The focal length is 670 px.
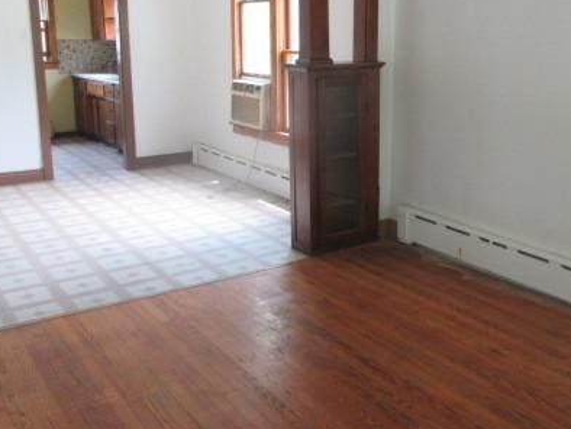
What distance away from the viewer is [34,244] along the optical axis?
17.1ft

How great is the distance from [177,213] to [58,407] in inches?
121

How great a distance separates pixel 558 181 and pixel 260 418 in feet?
6.95

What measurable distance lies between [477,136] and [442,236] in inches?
30.3

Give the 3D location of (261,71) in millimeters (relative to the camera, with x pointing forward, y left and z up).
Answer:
(6615, 232, 1406)

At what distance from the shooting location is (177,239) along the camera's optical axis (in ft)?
17.0

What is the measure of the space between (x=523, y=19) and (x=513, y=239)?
132 cm

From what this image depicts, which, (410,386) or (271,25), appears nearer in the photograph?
(410,386)

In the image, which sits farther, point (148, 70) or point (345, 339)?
point (148, 70)

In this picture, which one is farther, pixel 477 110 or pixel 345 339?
pixel 477 110

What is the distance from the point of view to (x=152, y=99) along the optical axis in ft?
25.4

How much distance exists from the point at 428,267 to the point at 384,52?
156 cm

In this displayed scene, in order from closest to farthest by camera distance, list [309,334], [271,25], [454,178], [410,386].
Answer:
[410,386]
[309,334]
[454,178]
[271,25]

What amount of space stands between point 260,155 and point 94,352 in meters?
3.54

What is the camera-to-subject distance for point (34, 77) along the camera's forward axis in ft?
23.3

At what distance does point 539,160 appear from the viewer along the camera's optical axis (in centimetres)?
378

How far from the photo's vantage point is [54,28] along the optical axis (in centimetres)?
997

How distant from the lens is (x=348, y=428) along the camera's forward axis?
2.70 m

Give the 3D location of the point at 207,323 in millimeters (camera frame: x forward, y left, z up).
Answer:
(3708, 409, -583)

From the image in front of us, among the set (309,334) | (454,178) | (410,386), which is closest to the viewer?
(410,386)

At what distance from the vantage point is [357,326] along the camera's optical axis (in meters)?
3.59

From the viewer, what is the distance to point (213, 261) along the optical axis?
468 cm

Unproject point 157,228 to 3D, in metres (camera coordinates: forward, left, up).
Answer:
(5.51, 1.01, -0.10)
